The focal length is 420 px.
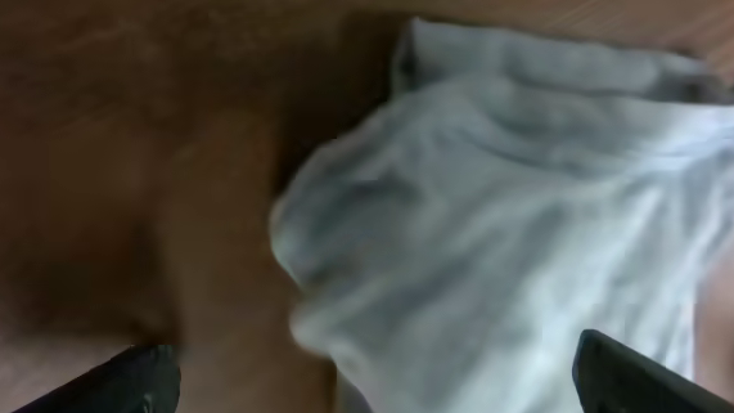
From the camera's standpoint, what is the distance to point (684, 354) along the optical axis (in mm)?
241

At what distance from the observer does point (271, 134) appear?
103 millimetres

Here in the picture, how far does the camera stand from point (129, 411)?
0.079 metres

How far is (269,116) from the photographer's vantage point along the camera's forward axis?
102mm

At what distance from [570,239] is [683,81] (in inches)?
3.38

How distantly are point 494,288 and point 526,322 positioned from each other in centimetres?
2.4

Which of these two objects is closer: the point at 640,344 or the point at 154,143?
the point at 154,143

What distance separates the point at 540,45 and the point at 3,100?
0.139 meters

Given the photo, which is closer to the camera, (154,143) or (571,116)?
(154,143)

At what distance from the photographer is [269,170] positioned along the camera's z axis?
0.105 m

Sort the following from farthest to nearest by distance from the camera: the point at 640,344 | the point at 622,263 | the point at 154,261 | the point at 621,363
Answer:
1. the point at 640,344
2. the point at 622,263
3. the point at 154,261
4. the point at 621,363

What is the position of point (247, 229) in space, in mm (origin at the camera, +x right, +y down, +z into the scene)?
(-30, 6, 106)

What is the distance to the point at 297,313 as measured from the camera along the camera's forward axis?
0.118 meters

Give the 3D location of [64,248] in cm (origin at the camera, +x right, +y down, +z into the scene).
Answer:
(-6.4, 0.9, 8.9)

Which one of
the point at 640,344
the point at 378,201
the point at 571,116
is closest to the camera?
the point at 378,201

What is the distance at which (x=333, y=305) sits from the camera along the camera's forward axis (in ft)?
0.392

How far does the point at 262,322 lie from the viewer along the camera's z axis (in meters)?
0.114

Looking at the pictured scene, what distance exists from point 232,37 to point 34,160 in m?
0.047

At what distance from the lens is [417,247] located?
0.414 feet

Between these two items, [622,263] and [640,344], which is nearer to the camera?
[622,263]

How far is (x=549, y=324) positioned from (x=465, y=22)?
0.385 feet

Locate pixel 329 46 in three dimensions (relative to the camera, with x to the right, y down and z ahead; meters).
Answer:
(-0.009, -0.040, 0.104)

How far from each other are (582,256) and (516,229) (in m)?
0.043
